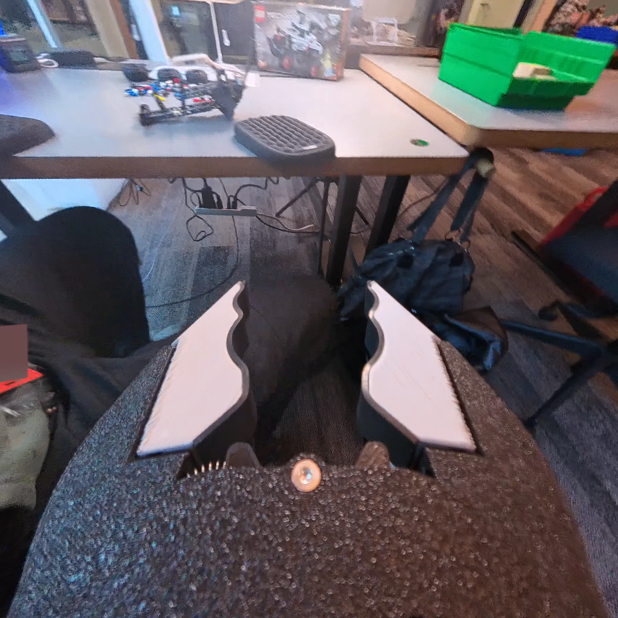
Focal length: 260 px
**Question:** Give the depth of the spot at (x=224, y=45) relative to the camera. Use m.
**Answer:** The spot at (x=224, y=45) is at a depth of 0.842 metres.

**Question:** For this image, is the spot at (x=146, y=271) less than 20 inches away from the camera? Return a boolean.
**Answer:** False

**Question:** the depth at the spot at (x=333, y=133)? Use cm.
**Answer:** The spot at (x=333, y=133) sits 49.3 centimetres from the camera.

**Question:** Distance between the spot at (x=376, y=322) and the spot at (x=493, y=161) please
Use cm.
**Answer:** The spot at (x=493, y=161) lies at a distance from the spot at (x=376, y=322) of about 64.2 centimetres.

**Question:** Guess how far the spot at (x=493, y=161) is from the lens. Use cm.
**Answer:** Looking through the camera, the spot at (x=493, y=161) is about 53.7 centimetres away.

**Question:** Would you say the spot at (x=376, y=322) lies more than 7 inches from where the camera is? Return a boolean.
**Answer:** False

